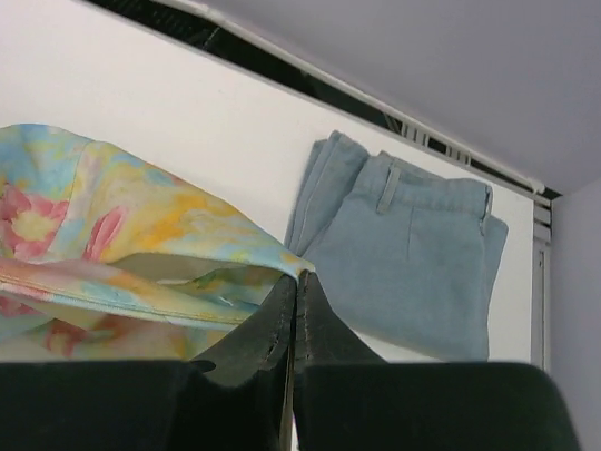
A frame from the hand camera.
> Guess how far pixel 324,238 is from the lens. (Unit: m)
The distance from the camera to pixel 324,238 is 0.448 m.
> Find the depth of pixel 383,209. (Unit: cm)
Relative to the camera, pixel 383,209 sits at a depth of 48.0 cm.
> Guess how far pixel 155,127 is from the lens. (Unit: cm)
From where the picture was taken, pixel 155,127 is about 46.4 cm away.
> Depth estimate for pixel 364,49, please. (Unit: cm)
Seen from the camera, pixel 364,49 lies at a depth of 51.6 cm.
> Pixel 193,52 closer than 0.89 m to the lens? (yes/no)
yes
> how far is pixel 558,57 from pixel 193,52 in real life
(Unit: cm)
Pixel 558,57 lies at a distance from pixel 193,52 of about 39.6 cm.
